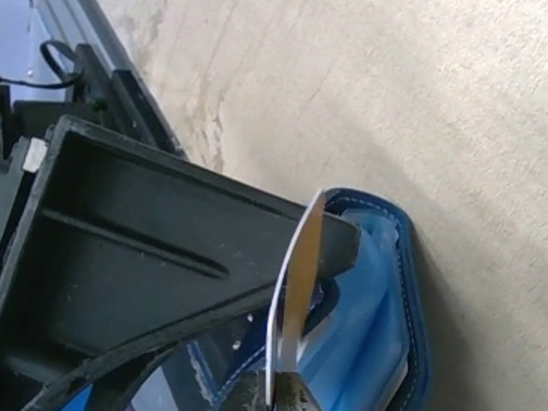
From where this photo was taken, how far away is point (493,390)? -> about 18.2 cm
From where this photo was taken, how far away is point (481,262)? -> about 18.6 cm
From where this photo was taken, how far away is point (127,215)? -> about 17.1 cm
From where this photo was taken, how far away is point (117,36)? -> about 49.0 cm
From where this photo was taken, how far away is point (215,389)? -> about 33.8 cm
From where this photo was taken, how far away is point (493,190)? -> about 18.2 cm
